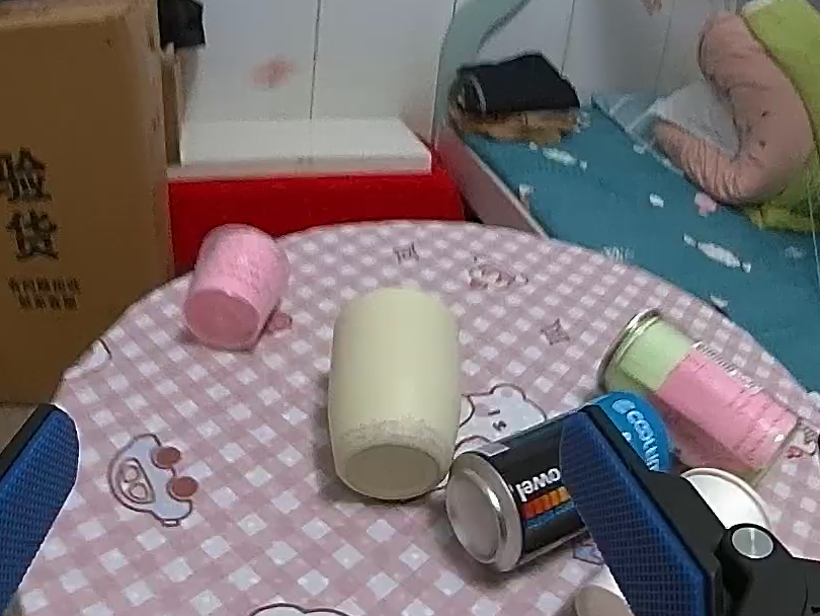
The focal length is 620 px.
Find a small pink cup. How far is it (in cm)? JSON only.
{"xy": [242, 272], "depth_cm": 42.1}
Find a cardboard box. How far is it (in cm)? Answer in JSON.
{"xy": [33, 102], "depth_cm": 94.2}
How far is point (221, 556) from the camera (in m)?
0.28
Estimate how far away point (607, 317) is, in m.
0.47
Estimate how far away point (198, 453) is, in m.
0.35
